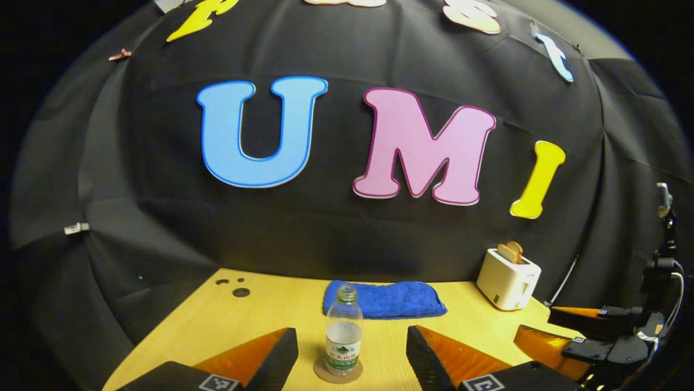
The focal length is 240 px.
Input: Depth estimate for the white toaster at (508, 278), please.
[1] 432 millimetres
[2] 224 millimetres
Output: 1
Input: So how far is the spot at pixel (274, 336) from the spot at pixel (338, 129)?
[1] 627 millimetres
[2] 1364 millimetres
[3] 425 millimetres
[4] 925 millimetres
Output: 3
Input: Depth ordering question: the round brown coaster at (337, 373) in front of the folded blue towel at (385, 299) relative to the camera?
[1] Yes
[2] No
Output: 1
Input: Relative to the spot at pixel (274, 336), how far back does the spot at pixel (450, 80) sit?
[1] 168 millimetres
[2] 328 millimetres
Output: 2
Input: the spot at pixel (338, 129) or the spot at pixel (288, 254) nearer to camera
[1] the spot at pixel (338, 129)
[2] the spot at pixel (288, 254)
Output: 1
